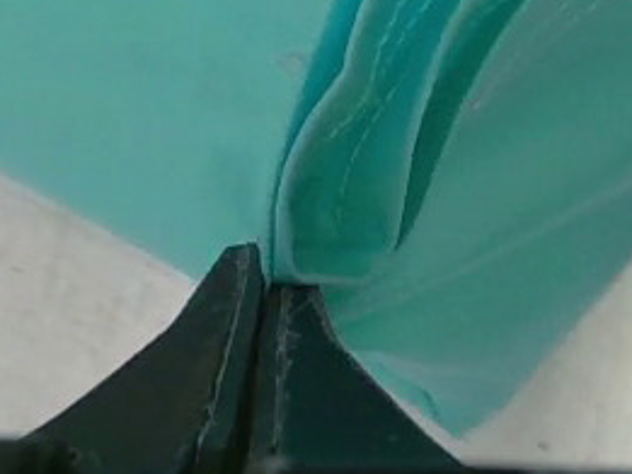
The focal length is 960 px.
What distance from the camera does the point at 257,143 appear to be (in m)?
0.256

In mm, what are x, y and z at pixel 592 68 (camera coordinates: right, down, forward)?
(49, -30, 167)

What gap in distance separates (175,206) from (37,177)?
0.132 feet

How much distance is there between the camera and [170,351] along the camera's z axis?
4.01 inches

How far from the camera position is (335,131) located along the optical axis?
140mm

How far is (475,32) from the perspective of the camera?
0.146 meters

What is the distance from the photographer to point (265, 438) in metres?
0.080

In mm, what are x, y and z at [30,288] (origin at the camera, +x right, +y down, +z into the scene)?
(-80, 14, 265)

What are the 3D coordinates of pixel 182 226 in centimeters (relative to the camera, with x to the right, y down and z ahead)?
(-3.7, -0.3, 26.1)

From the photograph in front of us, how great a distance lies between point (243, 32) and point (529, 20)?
0.403 feet

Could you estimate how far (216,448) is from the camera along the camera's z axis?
0.077 m

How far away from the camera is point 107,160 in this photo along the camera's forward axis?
262 mm

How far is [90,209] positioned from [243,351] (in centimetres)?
17.1

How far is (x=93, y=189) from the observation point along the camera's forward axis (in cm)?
26.3

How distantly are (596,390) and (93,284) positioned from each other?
0.139 meters

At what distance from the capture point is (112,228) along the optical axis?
263 mm

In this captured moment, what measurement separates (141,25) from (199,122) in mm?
32
